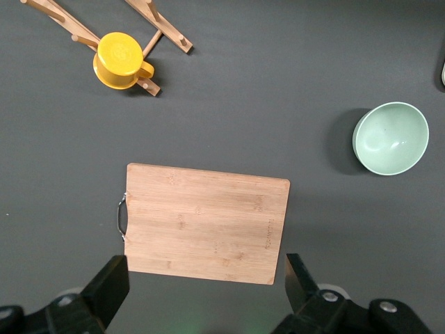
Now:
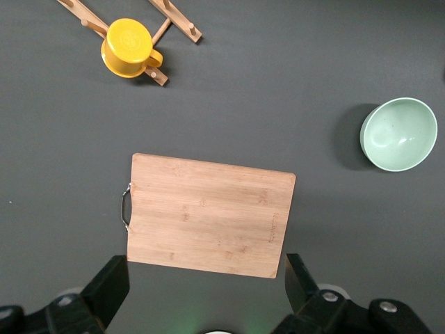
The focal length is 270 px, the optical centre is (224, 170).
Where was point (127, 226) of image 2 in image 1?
[124, 235]
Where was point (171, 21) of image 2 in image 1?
[162, 33]
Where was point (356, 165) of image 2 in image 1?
[350, 170]
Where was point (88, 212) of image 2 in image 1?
[85, 222]
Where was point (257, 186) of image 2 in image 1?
[252, 193]
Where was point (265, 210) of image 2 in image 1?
[261, 216]
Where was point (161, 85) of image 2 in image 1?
[154, 96]
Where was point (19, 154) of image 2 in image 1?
[15, 166]
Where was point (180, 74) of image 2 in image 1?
[172, 84]
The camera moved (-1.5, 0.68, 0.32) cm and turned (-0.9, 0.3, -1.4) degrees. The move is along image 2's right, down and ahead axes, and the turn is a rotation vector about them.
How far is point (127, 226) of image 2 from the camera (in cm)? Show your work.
In image 1: (124, 235)
Lens distortion: small
Without the rotation = (124, 235) rotated by (0.9, -0.3, 1.4) degrees = (121, 228)
Parallax in x = 121 − 127 = -6 px, too small to triangulate
Depth ≈ 57.3 cm
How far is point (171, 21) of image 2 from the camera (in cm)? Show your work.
In image 1: (162, 33)
Lens distortion: small
Without the rotation = (162, 33) rotated by (0.9, -0.3, 1.4) degrees = (163, 26)
Parallax in x = 163 − 171 = -8 px, too small to triangulate
Depth ≈ 49.0 cm
